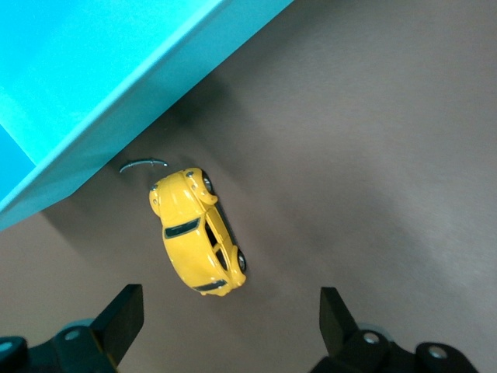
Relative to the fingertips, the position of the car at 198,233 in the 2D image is higher.
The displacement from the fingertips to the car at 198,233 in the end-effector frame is 1.1 inches to the left, 1.1 inches up and 2.1 inches forward.
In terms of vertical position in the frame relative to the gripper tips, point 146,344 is further down.
